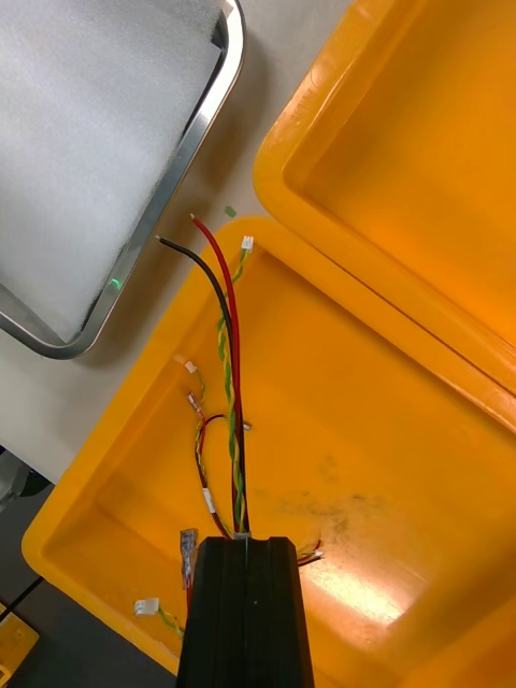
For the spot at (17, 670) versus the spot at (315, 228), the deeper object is the spot at (17, 670).
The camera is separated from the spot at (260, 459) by 32.2cm.
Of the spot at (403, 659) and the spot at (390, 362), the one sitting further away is the spot at (403, 659).
